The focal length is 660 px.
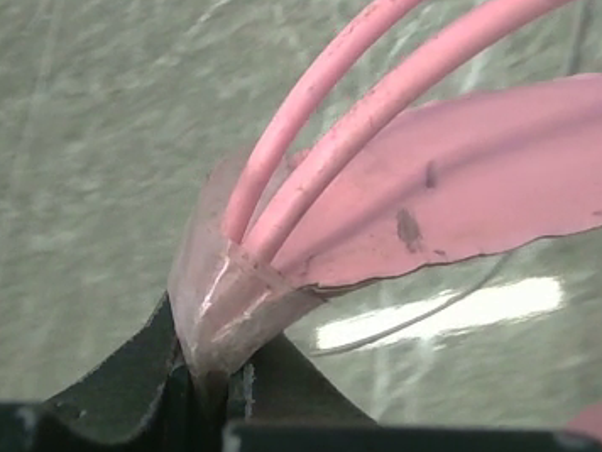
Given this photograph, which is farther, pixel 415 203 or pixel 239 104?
pixel 239 104

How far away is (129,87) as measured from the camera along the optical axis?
540 millimetres

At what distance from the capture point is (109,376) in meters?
0.089

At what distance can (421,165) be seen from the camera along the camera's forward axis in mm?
103

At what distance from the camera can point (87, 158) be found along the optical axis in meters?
0.546

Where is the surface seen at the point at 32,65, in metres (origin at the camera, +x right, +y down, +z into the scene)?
(-0.251, -0.150, 0.598)

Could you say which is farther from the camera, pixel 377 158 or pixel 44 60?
pixel 44 60

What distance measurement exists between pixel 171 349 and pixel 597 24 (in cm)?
37.1

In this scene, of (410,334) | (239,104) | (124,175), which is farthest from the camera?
(124,175)

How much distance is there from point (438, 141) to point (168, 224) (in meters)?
0.410

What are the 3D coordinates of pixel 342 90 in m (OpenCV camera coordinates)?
(0.028, -0.092, 0.453)

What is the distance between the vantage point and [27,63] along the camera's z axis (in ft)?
1.976

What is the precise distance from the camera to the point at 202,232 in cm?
10.6

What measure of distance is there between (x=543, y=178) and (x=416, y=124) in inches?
0.86

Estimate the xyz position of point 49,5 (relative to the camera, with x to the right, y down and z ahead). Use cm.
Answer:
(-23.6, -20.7, 60.2)

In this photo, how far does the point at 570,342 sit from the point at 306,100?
310 mm

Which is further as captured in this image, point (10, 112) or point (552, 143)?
point (10, 112)

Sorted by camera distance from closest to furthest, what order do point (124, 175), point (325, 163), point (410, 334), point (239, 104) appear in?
point (325, 163)
point (410, 334)
point (239, 104)
point (124, 175)

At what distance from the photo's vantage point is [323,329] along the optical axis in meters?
0.429

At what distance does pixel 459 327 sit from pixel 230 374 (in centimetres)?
31.9

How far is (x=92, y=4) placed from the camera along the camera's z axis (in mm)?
578

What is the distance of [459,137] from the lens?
0.347 ft
